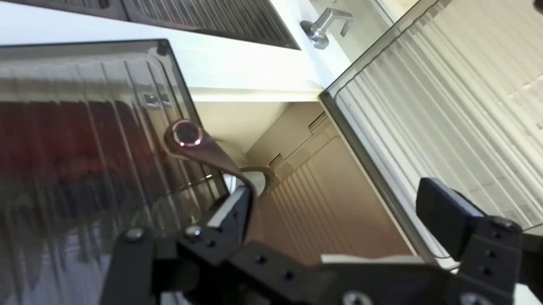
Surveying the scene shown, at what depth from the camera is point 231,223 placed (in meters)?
0.12

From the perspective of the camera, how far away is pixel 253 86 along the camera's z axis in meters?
0.27

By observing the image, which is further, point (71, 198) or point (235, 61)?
point (235, 61)

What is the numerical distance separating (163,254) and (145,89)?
0.479ft

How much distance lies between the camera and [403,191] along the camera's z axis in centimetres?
30.4

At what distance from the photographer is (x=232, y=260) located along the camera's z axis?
97 millimetres

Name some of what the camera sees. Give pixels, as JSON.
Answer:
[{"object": "strap handle", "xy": [214, 153]}]

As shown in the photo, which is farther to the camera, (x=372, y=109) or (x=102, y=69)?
(x=372, y=109)

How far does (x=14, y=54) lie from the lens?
0.18 m

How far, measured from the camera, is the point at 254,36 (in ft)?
1.04

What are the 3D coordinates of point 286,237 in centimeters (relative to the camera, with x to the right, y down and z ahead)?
(2.2, 12.5, 46.2)

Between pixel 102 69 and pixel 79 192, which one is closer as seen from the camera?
pixel 79 192

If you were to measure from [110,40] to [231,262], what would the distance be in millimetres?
191

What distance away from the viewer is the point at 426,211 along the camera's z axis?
15.2 cm

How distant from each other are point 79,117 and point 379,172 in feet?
0.87

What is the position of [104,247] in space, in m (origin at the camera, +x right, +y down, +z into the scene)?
(-0.084, 0.048, 0.157)

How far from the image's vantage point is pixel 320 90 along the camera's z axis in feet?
1.08

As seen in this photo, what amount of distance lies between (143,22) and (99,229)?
0.16 meters
